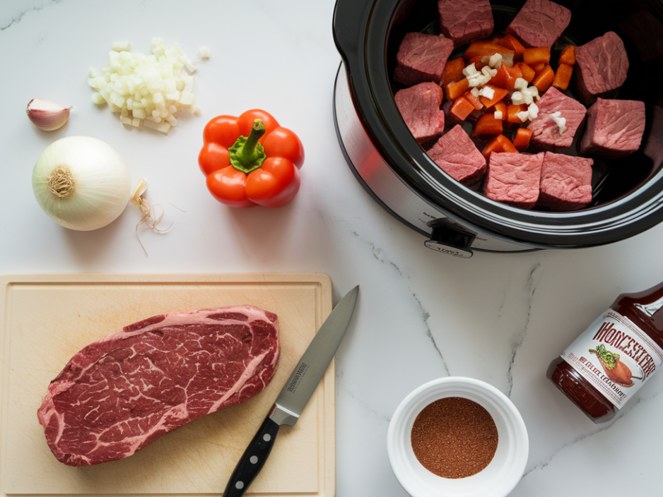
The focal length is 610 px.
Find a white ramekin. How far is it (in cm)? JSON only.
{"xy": [474, 483], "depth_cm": 47.0}
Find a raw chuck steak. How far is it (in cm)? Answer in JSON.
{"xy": [157, 380], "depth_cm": 48.4}
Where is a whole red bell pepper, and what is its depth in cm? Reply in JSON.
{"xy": [251, 160], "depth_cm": 46.2}
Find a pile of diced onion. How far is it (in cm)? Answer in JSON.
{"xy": [146, 85], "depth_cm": 48.8}
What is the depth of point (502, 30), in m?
0.479
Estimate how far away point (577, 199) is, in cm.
43.2
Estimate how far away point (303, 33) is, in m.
0.514
